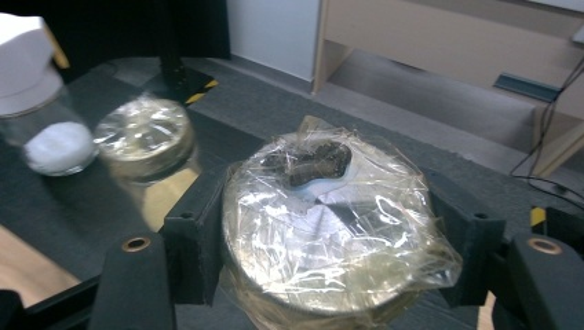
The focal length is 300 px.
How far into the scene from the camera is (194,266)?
7.4 centimetres

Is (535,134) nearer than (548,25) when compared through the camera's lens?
No

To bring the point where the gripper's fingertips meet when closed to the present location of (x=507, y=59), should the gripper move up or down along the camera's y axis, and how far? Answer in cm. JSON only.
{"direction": "up", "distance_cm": 43.7}

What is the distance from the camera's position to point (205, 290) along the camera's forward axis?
3.04 inches

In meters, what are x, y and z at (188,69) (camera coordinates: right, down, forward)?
(-0.652, -0.607, 1.883)

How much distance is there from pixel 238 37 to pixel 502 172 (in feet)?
5.40

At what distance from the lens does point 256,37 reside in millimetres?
1800

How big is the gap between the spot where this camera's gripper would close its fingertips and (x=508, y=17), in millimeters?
1400

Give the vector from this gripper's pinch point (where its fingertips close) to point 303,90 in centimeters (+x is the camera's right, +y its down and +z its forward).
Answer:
(6.5, -47.4, 174.2)

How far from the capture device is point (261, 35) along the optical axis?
1.78 meters

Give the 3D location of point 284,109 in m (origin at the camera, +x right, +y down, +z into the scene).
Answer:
(-0.042, -0.325, 1.728)

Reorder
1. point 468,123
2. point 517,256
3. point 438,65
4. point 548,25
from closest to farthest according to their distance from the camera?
point 517,256 → point 548,25 → point 438,65 → point 468,123

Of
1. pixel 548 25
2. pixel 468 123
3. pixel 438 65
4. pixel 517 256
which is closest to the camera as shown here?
pixel 517 256

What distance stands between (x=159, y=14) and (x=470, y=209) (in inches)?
65.83

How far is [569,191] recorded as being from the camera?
1402 millimetres

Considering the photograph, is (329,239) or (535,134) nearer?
(329,239)

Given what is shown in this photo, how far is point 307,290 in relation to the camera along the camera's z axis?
0.07m

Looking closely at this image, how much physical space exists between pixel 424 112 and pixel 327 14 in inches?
31.18

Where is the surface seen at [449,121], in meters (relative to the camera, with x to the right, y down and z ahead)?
(0.906, -0.253, 1.715)

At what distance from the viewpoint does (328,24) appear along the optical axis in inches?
61.69

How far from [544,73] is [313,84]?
1095 mm

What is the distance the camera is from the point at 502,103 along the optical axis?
1828mm

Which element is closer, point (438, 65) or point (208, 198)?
point (208, 198)

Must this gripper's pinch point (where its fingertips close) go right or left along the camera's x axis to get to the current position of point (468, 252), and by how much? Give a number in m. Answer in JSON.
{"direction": "right", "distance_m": 0.036}

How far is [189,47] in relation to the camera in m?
1.79

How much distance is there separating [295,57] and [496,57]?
1006mm

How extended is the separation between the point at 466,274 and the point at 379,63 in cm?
220.5
